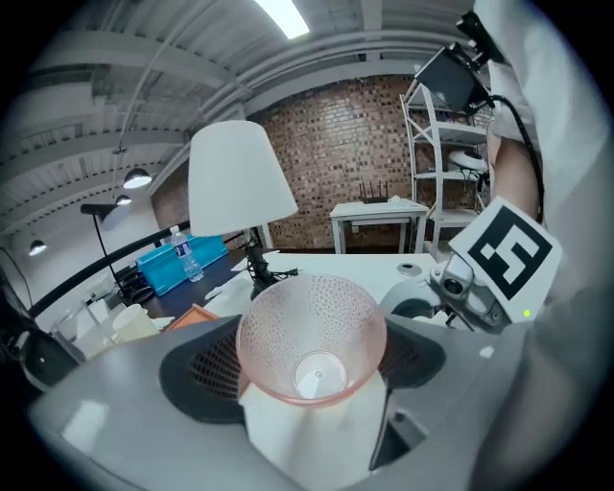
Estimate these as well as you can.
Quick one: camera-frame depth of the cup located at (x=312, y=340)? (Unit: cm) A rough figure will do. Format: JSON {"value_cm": 9}
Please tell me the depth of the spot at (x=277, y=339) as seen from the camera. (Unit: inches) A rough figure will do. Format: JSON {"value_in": 3}
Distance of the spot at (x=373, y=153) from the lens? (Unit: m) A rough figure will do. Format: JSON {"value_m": 1.54}
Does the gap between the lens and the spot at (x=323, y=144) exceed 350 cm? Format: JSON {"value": false}
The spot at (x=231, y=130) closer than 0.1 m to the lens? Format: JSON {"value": false}
